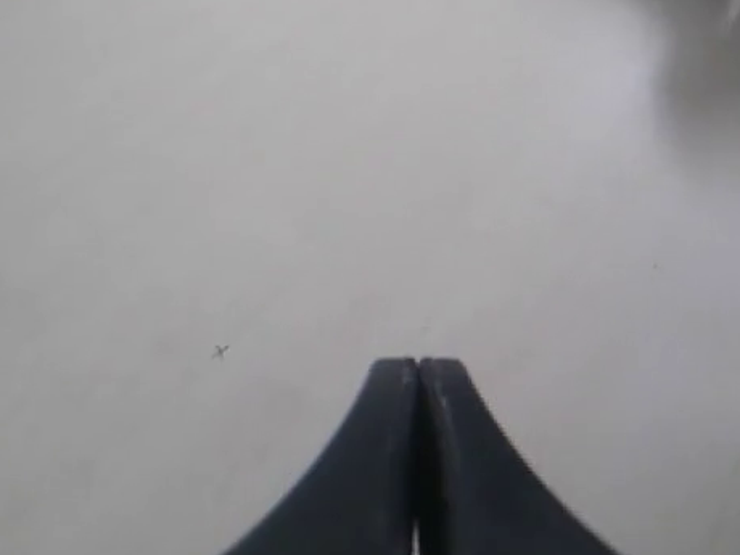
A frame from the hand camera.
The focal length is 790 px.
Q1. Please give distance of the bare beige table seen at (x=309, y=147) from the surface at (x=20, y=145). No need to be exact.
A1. 18 cm.

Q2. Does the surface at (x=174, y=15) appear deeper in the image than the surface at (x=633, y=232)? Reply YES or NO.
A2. YES.

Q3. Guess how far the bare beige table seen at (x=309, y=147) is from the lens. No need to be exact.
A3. 50 cm.

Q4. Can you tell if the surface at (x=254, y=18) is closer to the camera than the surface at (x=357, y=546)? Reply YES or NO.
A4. NO.

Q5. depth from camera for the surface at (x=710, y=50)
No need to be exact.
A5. 53 cm.

